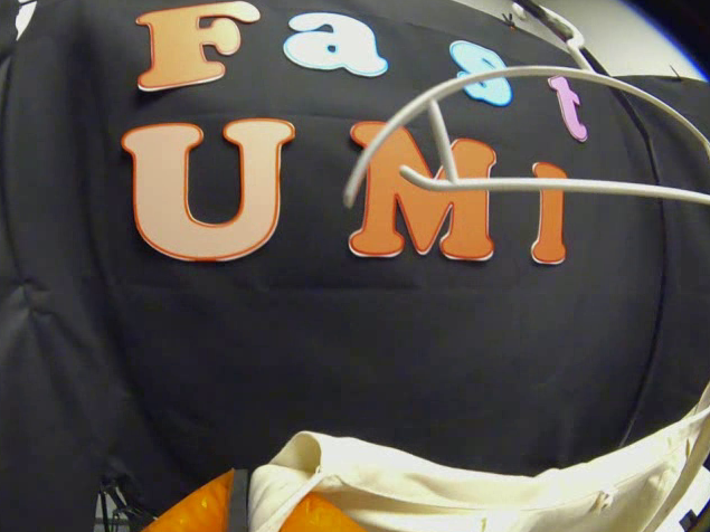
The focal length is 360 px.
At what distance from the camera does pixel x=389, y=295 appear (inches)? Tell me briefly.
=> It's about 27.5 inches away.
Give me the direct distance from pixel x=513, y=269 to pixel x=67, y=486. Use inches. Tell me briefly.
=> Roughly 42.7 inches.
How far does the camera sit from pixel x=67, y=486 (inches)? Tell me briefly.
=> I'd say 14.8 inches.
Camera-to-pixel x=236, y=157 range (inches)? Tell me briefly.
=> I'd say 22.4 inches.
